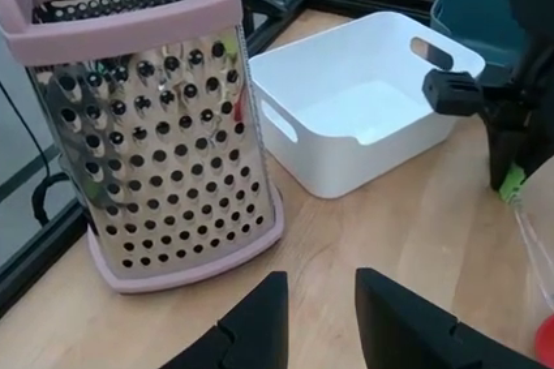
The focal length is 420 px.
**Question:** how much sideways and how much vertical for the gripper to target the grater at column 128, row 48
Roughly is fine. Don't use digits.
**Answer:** Left by eight centimetres; up by six centimetres.

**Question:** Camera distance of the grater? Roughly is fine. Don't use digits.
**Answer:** Nineteen centimetres.

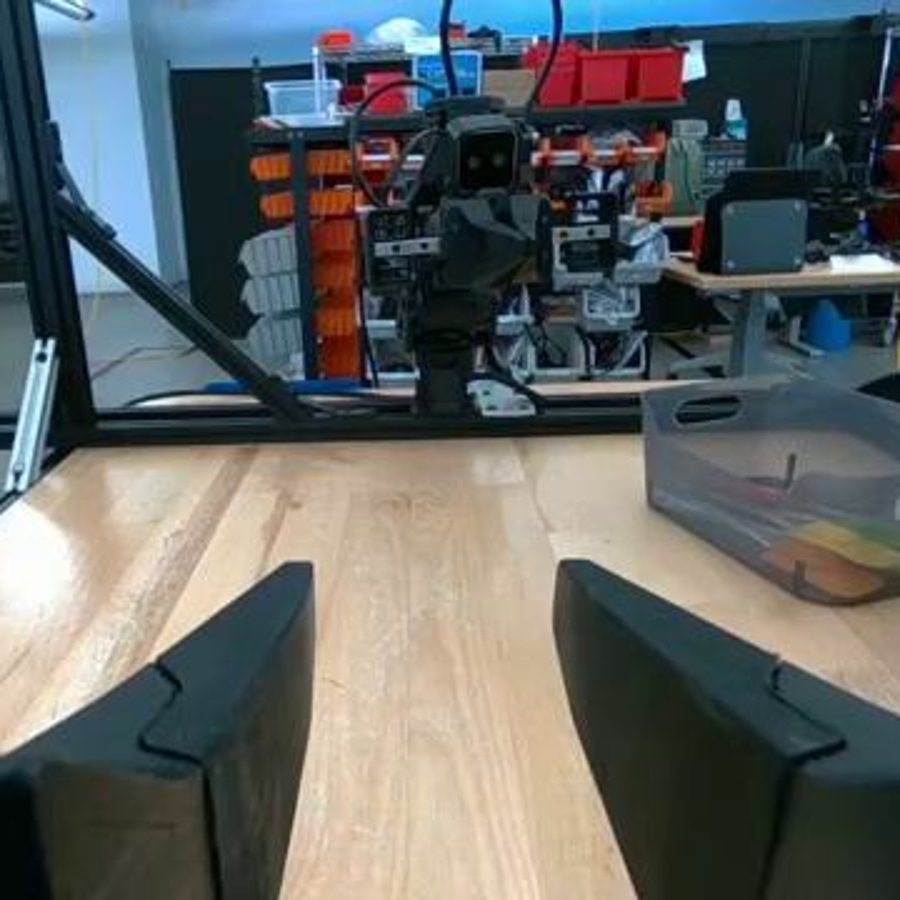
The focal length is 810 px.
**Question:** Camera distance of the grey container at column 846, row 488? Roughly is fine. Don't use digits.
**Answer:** Forty-three centimetres.

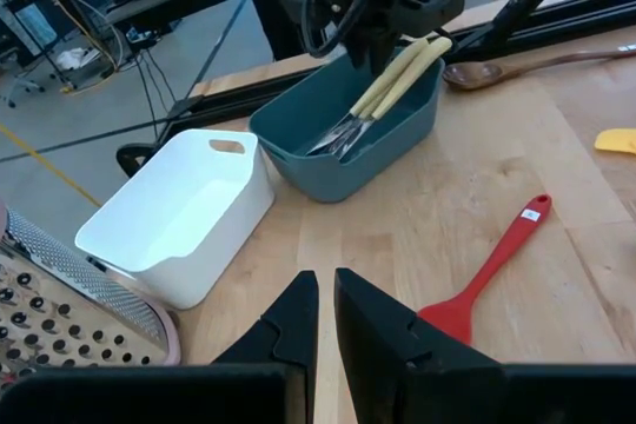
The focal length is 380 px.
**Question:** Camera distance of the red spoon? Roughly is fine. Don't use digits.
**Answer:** Twenty-eight centimetres.

